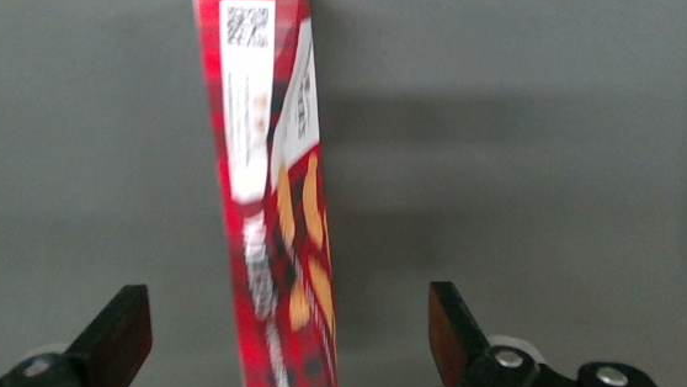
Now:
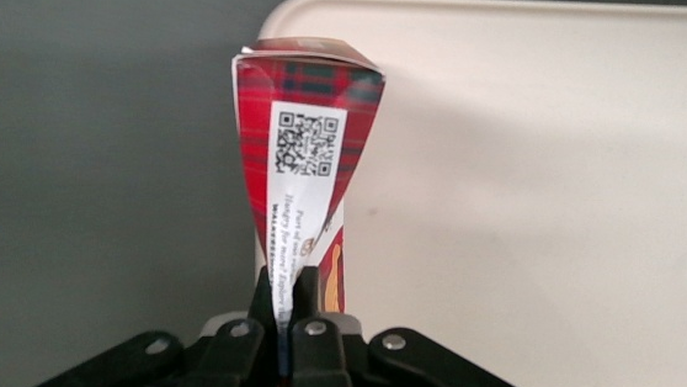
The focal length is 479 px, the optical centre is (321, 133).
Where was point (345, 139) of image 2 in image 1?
moved
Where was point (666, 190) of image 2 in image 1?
out of view
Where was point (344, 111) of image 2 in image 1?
moved
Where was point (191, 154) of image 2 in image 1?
[661, 65]
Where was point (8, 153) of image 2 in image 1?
[477, 93]
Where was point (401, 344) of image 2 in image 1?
on the gripper
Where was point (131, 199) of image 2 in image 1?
[598, 121]
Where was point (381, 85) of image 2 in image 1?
moved
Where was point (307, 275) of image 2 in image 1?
on the gripper
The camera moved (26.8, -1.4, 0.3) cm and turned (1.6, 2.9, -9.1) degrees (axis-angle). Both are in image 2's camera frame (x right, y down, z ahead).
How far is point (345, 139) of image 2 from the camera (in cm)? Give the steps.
Same point in image 1: it moved, so can't triangulate
Depth by eye ≈ 13.1 cm
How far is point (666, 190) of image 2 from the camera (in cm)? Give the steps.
Same point in image 1: out of view, so can't triangulate
Depth by eye ≈ 30.0 cm
